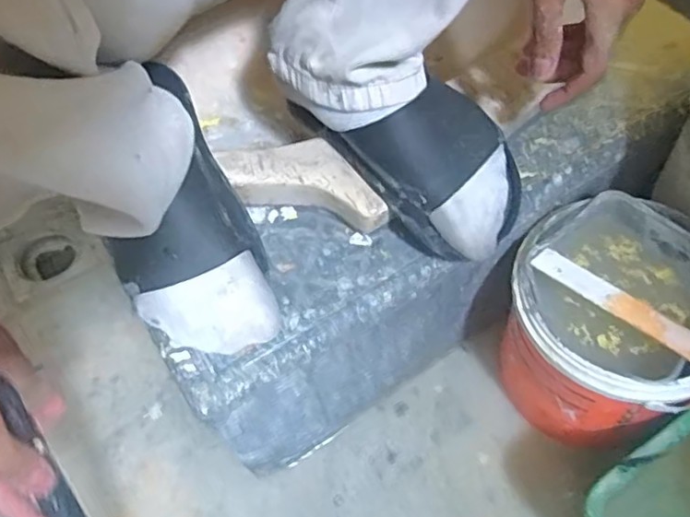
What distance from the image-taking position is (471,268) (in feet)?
1.706

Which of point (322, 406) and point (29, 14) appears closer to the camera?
point (29, 14)

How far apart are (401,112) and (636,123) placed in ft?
0.881

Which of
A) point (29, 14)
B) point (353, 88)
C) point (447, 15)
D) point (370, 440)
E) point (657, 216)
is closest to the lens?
point (29, 14)

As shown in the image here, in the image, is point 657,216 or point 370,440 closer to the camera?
point 657,216

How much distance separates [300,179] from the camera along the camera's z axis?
48.3 centimetres

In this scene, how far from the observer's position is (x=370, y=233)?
500mm

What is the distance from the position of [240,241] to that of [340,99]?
0.437ft

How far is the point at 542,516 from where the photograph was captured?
55.9cm

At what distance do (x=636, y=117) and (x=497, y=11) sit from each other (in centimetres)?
23.1

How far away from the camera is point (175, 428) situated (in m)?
0.637

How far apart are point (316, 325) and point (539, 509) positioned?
303mm

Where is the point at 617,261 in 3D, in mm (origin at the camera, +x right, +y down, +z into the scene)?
(242, 2, 503)

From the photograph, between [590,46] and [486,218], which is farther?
[486,218]

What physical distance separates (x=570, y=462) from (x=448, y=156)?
353mm

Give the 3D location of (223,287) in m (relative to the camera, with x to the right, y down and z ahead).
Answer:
(-0.090, 0.022, 0.449)

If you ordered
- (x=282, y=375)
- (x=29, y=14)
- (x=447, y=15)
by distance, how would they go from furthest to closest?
(x=282, y=375)
(x=447, y=15)
(x=29, y=14)

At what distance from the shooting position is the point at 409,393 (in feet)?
2.072

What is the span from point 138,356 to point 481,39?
0.546 metres

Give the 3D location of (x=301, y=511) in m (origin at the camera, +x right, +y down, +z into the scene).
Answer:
(-0.042, 0.247, 0.579)

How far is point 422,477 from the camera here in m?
0.586

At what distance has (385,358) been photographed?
55.0cm

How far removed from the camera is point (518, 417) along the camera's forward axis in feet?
1.988
